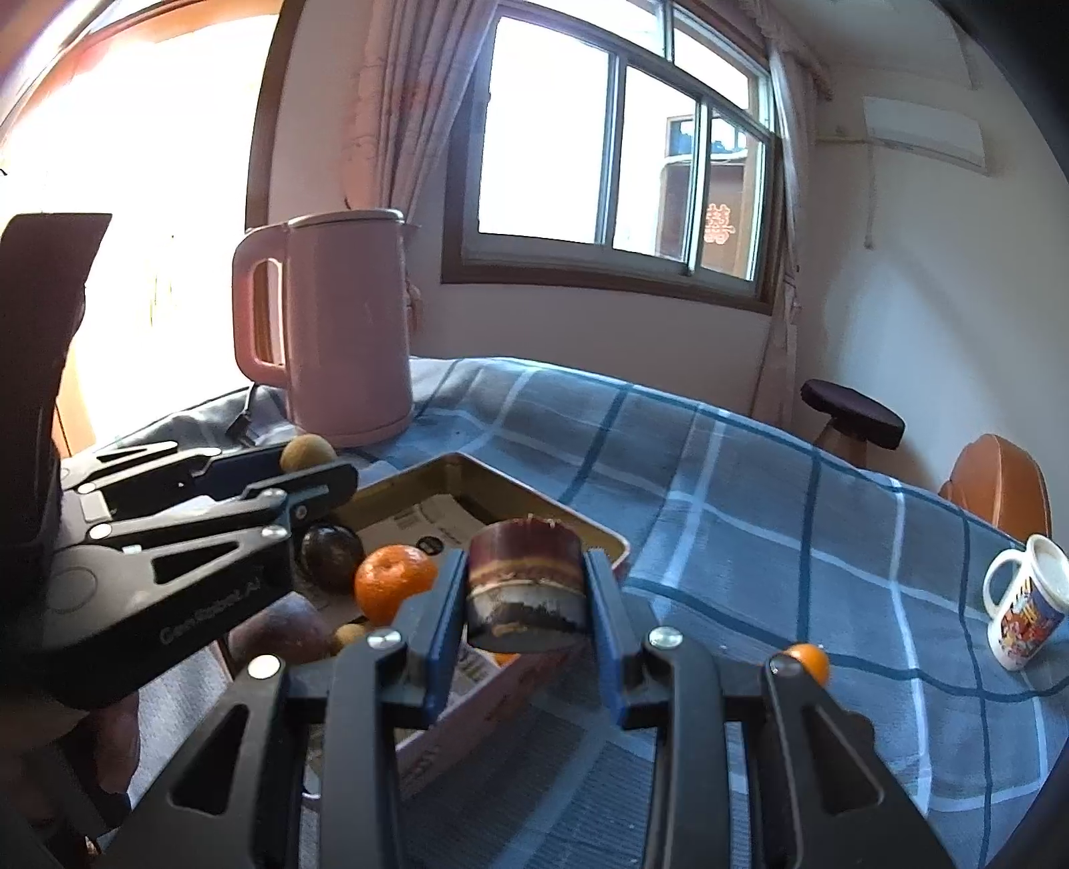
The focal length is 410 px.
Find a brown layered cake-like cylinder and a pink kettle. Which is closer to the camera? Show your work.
Brown layered cake-like cylinder: pixel (525, 565), depth ≈ 10.0 cm
Pink kettle: pixel (347, 378), depth ≈ 35.9 cm
Comparison: 10.0 < 35.9
Closer to the camera: brown layered cake-like cylinder
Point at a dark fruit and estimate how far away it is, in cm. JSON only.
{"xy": [332, 553], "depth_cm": 20.6}
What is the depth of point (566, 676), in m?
0.185
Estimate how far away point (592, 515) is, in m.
0.316
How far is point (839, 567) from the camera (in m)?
0.252
